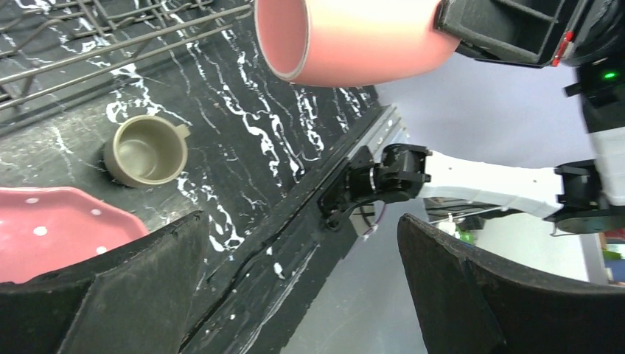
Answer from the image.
Is it true that the olive mug at column 145, row 151 is anywhere but the left half of the image?
[a] no
[b] yes

a

Turn this photo 90° to the right: does the held mug at column 354, row 40 end up above or below the olive mug at column 145, row 151?
[a] below
[b] above

a

If a loop walks image rows from top to bottom, which of the olive mug at column 145, row 151 or the held mug at column 354, row 40 does it hit first?
[a] the olive mug
[b] the held mug

b

